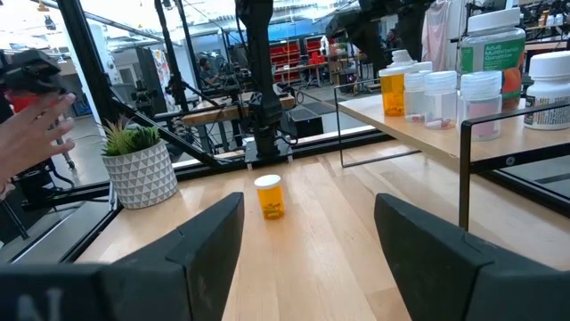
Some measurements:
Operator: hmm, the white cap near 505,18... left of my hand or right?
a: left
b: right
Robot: b
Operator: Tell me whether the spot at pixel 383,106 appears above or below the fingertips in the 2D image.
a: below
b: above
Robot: b
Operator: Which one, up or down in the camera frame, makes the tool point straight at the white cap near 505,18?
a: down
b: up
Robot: b
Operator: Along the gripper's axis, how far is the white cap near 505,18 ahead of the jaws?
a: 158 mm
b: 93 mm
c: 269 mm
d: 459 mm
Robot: c
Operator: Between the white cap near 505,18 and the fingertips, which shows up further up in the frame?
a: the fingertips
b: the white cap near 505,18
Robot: b
